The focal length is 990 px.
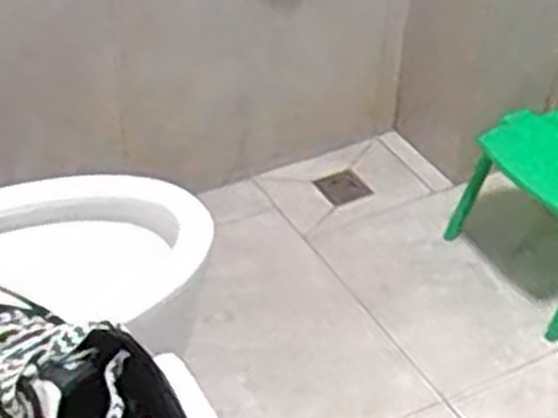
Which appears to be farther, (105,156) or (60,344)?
(105,156)

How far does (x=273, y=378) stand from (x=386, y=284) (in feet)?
1.142

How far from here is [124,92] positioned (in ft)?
5.372

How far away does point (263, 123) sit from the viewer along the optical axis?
76.80 inches

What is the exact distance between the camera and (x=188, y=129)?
1822 mm

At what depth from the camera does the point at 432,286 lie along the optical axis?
186.0cm

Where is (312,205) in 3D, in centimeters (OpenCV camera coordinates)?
(6.7, -0.6, 200.3)

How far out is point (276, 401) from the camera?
5.248 feet

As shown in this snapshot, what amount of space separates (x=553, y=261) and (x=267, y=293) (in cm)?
61.6

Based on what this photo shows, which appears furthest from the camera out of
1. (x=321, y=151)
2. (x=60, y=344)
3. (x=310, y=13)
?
(x=321, y=151)

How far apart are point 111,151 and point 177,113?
13.6 centimetres

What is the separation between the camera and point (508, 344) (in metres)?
1.754

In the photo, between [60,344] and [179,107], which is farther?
[179,107]

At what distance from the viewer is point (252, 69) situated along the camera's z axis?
72.52 inches

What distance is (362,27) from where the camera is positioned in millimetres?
1999

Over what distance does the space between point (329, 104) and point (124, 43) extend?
58.8 cm

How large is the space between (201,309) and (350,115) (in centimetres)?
62.8

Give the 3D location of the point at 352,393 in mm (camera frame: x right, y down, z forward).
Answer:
(123, 308, 1647)

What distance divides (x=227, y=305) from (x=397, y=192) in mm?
528

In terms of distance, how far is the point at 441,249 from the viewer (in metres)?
1.921

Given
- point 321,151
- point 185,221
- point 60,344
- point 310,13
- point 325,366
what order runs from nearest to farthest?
point 60,344
point 185,221
point 325,366
point 310,13
point 321,151

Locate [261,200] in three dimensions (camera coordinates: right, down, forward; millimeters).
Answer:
(-35, -17, 1975)

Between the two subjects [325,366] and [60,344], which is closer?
[60,344]
